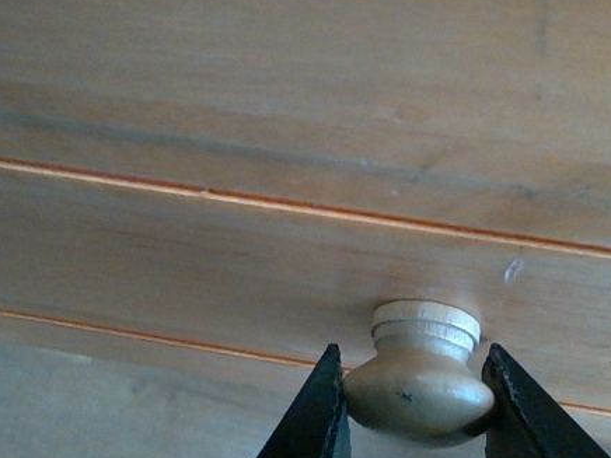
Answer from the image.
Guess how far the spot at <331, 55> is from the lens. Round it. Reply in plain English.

By my estimate, the spot at <331, 55> is 0.06 m from the camera.

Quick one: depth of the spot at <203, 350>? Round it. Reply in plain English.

The spot at <203, 350> appears at a camera distance of 0.14 m.

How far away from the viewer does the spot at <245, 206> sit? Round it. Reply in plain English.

In camera coordinates, the spot at <245, 206> has a depth of 0.08 m.

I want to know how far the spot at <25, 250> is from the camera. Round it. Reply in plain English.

The spot at <25, 250> sits 0.10 m from the camera.

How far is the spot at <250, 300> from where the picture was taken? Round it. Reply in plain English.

Along the camera's viewing axis, the spot at <250, 300> is 0.10 m out.

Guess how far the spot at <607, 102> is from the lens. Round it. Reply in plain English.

In camera coordinates, the spot at <607, 102> has a depth of 0.06 m.

